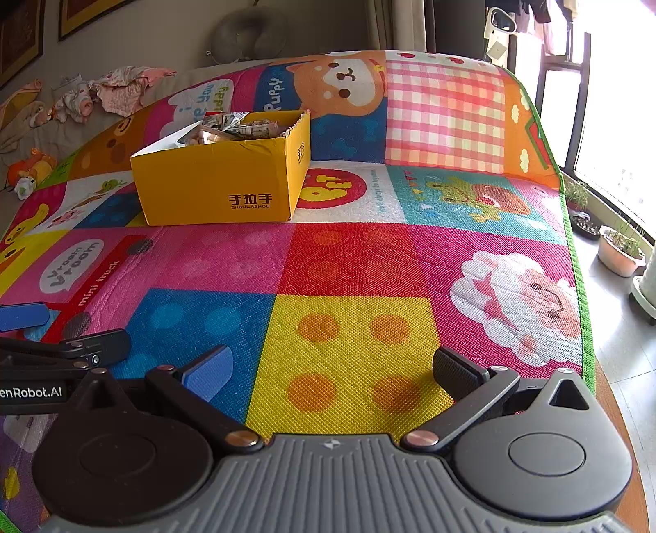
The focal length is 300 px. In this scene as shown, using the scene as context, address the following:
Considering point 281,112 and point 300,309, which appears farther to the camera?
point 281,112

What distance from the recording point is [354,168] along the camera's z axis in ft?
1.275

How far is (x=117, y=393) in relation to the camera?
61 mm

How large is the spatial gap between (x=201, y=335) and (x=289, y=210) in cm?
13.9

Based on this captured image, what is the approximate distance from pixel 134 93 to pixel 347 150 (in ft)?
3.688

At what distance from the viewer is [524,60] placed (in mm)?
1930

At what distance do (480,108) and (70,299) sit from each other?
559 millimetres

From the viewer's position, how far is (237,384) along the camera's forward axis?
142 millimetres

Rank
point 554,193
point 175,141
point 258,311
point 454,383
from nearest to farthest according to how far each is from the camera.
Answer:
point 454,383 → point 258,311 → point 175,141 → point 554,193

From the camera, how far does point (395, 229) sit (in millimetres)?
262

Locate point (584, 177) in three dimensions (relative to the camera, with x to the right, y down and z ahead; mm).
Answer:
(1981, -772, 1711)

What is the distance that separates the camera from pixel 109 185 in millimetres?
404

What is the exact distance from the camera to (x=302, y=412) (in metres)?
0.131

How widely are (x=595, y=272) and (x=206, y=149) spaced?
172.2cm

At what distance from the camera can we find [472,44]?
2.330ft

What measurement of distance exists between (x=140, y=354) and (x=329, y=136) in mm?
359

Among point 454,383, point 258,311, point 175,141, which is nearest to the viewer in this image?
point 454,383

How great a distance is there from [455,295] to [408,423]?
10.0 centimetres

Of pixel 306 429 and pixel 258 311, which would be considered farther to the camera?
pixel 258 311

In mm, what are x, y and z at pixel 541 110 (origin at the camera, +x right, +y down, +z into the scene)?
(1853, -1460, 1950)

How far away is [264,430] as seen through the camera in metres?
0.122

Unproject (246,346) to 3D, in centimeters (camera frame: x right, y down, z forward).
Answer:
(-4.7, 3.9, 16.3)

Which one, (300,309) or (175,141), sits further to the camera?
(175,141)
